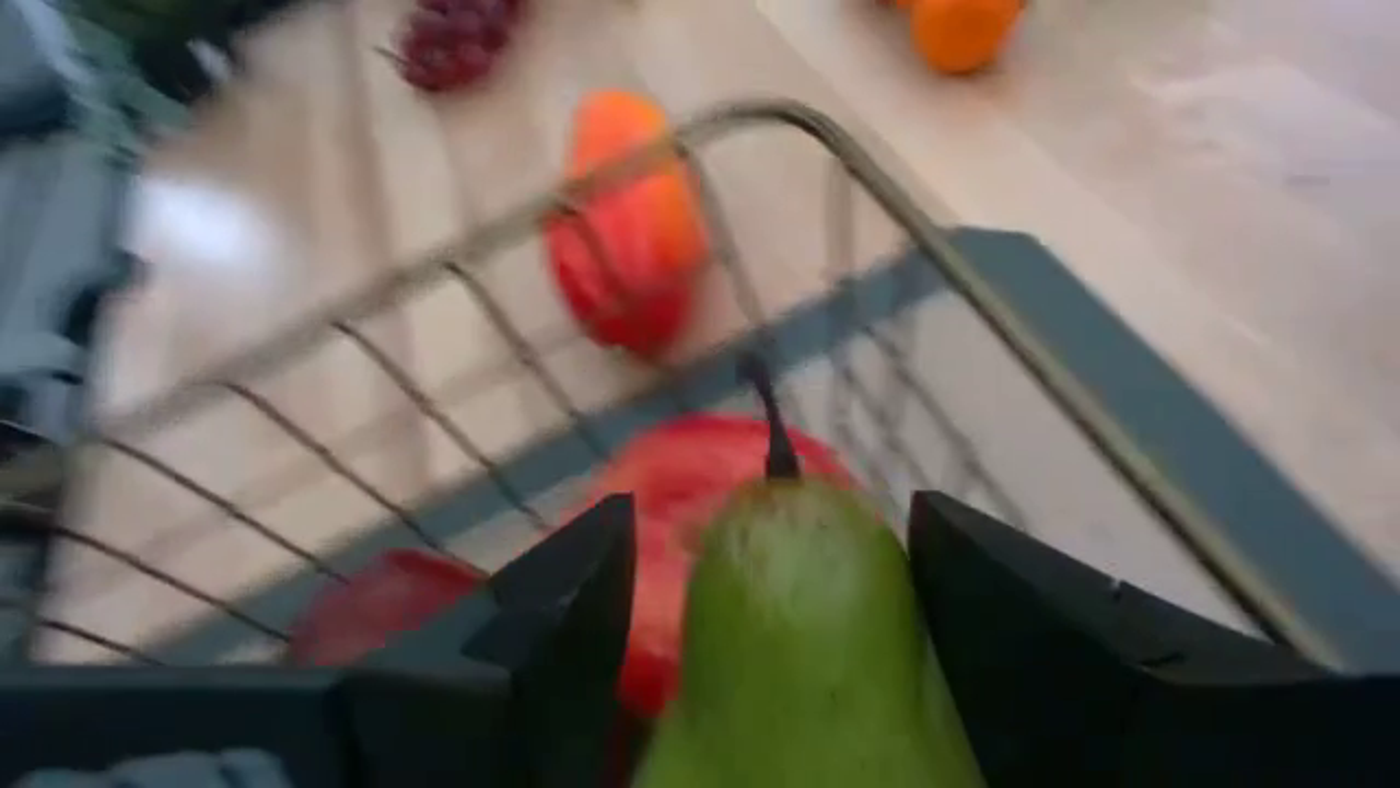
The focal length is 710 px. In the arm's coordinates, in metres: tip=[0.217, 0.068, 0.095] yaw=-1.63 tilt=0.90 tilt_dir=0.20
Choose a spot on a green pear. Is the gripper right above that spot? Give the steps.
Green pear: at (799, 613)
Where the gripper would land: (771, 518)
Error right in the picture ~ 0.007 m
Error up in the picture ~ -0.019 m
Picture right, in the arm's axes = (cos(yaw), sin(yaw)) = (cos(-1.63), sin(-1.63)) = (-0.059, -0.998)
Picture up, in the arm's axes = (-sin(yaw), cos(yaw)) = (0.998, -0.059)
Move = error right * picture right + error up * picture up = 0.007 * (-0.059, -0.998) + (-0.019) * (0.998, -0.059) = (-0.019, -0.006) m
Goal = tip + move = (0.217, 0.068) + (-0.019, -0.006) = (0.198, 0.062) m
Length of the move = sqrt((-0.019)**2 + (-0.006)**2) = 0.01992 m
Lined up (within 0.02 m)? 0.01992 < 0.02, so yes
